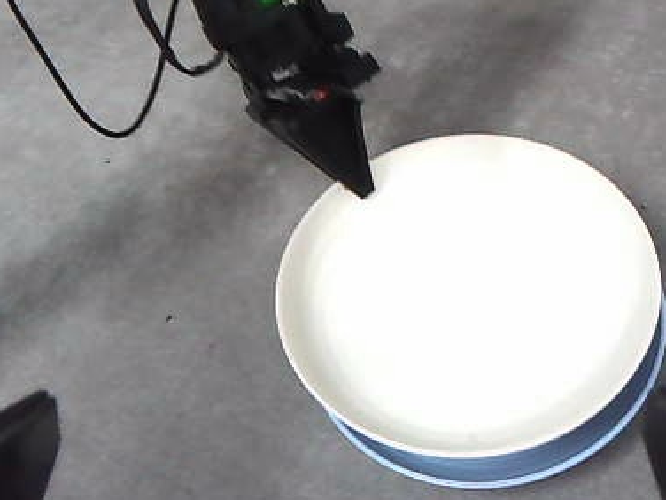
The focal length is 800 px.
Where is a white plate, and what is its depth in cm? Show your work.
Location: (470, 291)
Endpoints: (277, 296), (658, 296)
Size in pixels = 658 - 277 = 381 px
Real size: about 20.0 cm
Depth = focal length * real size / size in pixels = 800 * 20.0 / 381 = 42.0 cm
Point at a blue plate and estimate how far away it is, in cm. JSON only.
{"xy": [620, 421], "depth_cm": 39.0}
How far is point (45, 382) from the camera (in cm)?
52.7
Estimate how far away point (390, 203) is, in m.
0.489
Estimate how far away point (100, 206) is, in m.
0.617
